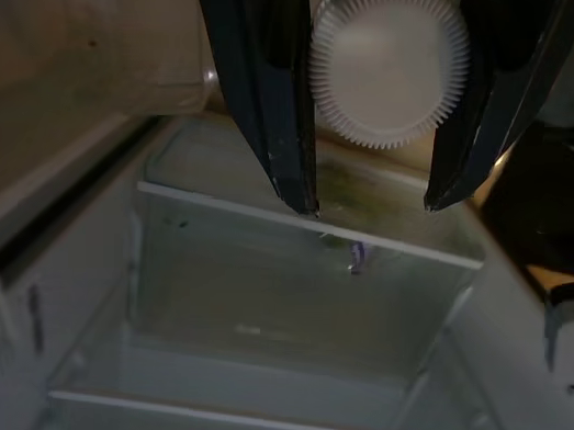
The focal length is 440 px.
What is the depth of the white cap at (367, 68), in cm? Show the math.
True size ≈ 2.8 cm
Edge pixels: (311, 68), (466, 68)
Size in pixels = 466 - 311 = 155 px
Depth = focal length × true size / size in pixels = 440 × 2.8 / 155 = 7.9 cm
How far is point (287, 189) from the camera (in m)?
0.091
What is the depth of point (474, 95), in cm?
7.7
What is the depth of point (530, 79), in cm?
6.9
